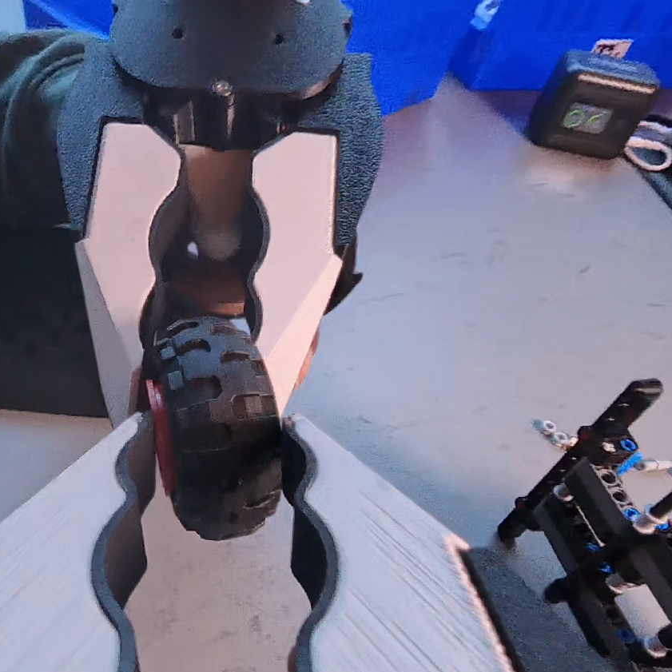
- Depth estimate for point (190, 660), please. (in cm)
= 22.0
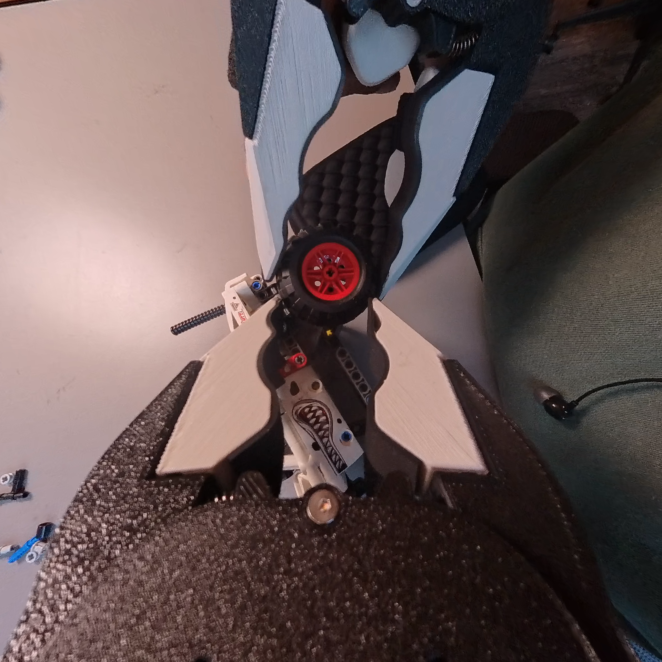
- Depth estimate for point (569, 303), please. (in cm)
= 16.3
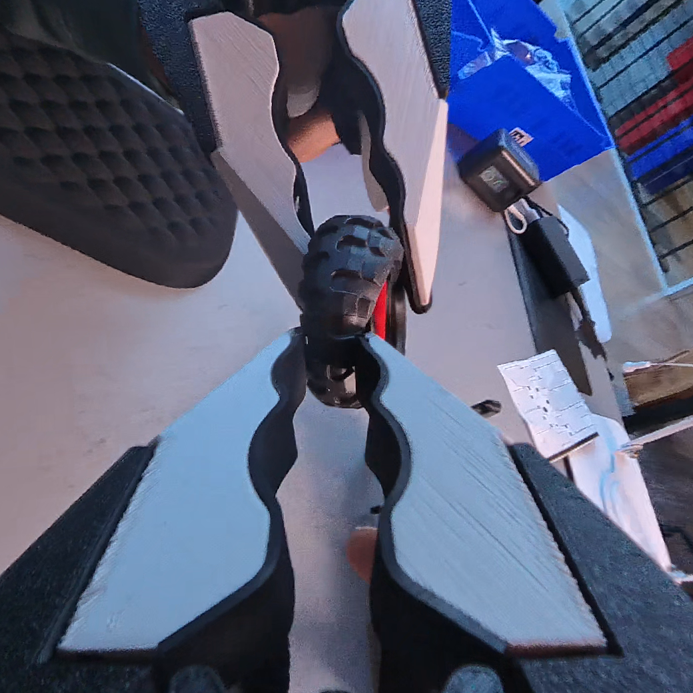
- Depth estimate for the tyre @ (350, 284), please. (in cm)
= 13.8
